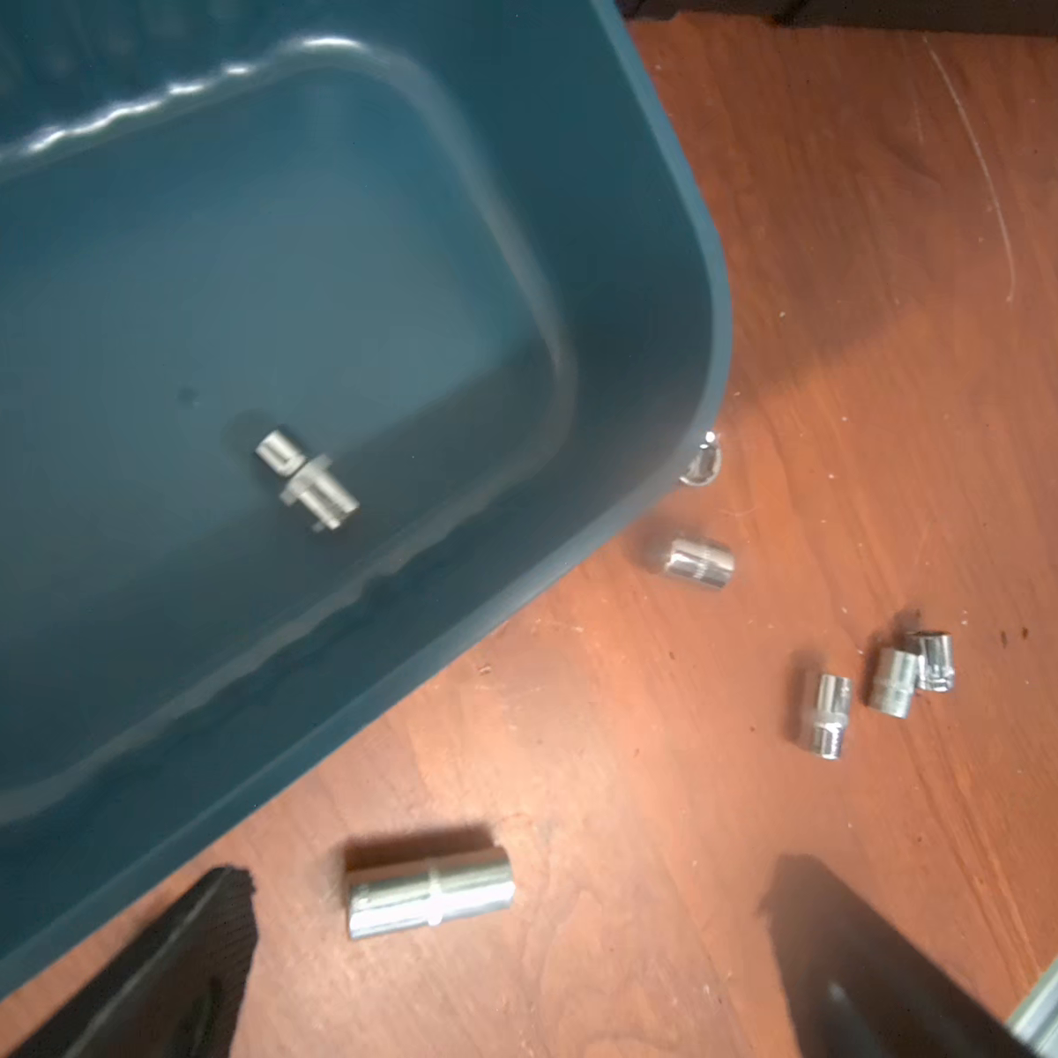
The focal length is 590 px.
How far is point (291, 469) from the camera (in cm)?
16.8
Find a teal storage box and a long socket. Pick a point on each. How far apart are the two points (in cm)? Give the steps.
Teal storage box: at (646, 230), depth ≈ 15.3 cm
Long socket: at (428, 893), depth ≈ 17.0 cm
Offset across the image ≈ 18.0 cm
Depth offset = 17.0 - 15.3 = 1.7 cm
Straight-line distance = sqrt(offset across the image^2 + depth offset^2) = sqrt(18.0^2 + 1.7^2) = 18.1 cm
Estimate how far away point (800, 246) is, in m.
0.23
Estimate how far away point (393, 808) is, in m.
0.18
